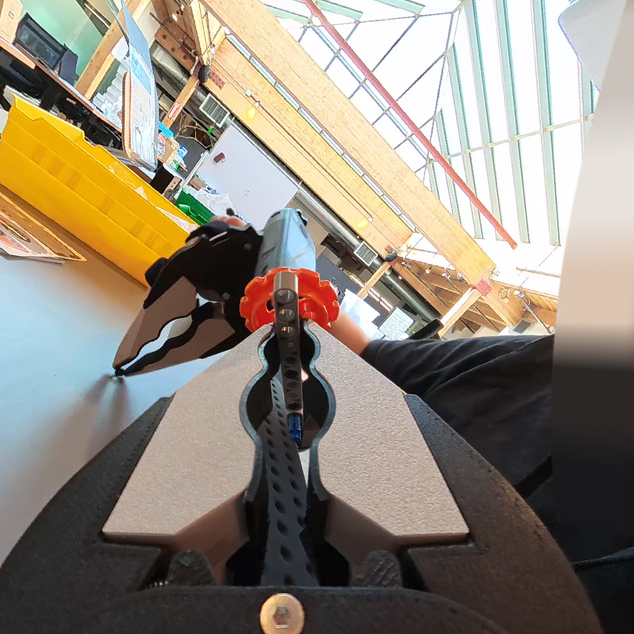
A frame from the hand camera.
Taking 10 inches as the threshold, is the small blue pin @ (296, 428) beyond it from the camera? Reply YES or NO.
NO
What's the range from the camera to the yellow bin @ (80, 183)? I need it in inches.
About 19.4 inches
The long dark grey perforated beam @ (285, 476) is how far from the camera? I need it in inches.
About 12.2 inches
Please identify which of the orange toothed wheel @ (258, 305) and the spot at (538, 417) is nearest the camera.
The orange toothed wheel @ (258, 305)
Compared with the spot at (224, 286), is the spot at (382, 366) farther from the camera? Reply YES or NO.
YES
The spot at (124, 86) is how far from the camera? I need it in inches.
About 48.1 inches
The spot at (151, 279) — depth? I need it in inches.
About 12.6 inches
